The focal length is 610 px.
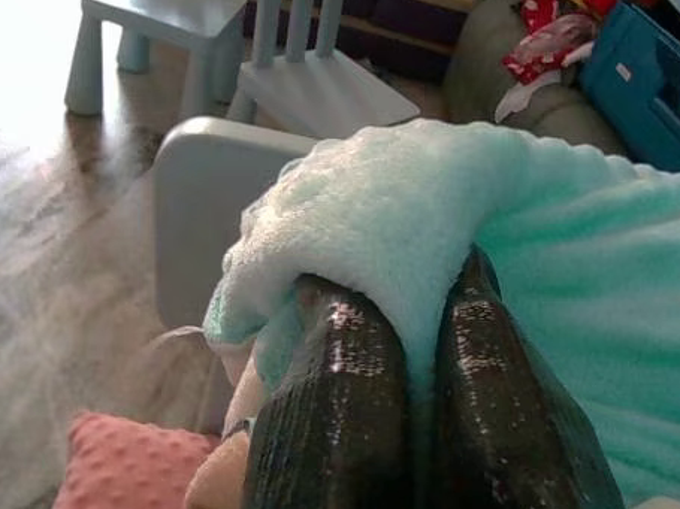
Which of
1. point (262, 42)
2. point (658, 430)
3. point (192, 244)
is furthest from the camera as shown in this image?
point (262, 42)

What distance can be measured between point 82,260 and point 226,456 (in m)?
1.128

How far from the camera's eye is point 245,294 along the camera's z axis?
0.302 feet

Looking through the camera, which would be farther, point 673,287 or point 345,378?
point 673,287

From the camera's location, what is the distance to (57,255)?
3.678 feet

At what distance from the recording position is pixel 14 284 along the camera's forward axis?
1.053 metres

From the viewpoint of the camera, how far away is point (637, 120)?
3.328 feet

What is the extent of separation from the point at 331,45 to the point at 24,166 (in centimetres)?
69.3

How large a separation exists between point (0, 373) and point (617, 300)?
3.338 feet

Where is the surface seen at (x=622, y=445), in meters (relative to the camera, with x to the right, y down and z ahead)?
(0.049, 0.033, 0.104)

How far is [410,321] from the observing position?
71mm

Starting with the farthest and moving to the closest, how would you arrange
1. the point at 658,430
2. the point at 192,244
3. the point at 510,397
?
the point at 192,244 → the point at 658,430 → the point at 510,397

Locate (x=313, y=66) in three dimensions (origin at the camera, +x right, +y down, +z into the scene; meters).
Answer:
(-0.058, -0.407, 1.297)

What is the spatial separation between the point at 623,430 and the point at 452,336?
0.186 ft

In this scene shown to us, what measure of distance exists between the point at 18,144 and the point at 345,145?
138.9 centimetres

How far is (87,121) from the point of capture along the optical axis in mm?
1413

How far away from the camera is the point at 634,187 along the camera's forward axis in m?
0.129

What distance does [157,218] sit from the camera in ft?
1.425

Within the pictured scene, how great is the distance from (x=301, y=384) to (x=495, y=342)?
2.1cm

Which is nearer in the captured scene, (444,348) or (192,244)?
(444,348)

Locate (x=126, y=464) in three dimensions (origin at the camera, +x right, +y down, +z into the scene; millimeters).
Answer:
(-177, 175, 517)

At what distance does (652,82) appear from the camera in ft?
3.263
